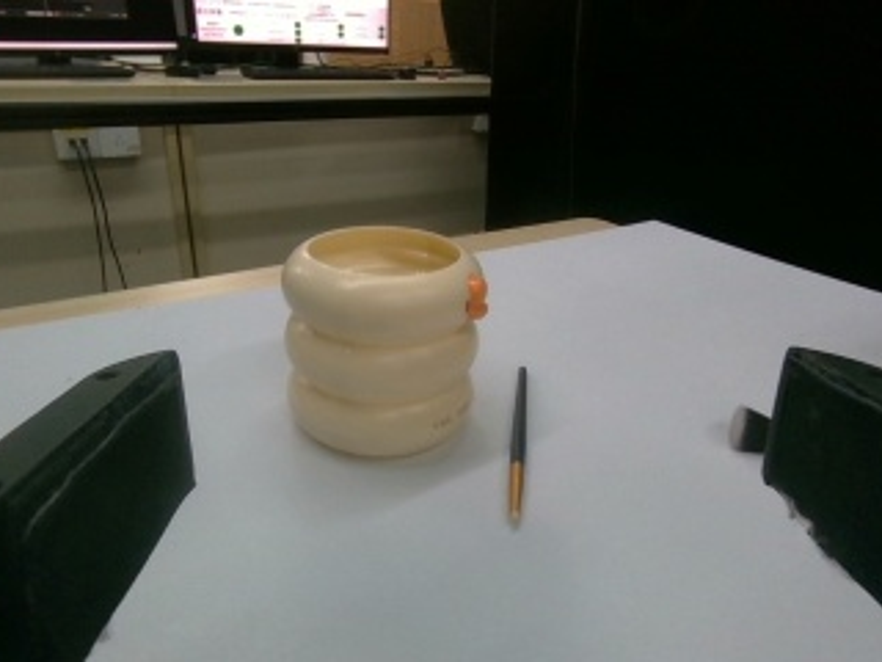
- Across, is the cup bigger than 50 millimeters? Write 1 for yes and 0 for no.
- 1
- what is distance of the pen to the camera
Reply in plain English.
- Its depth is about 323 millimeters.
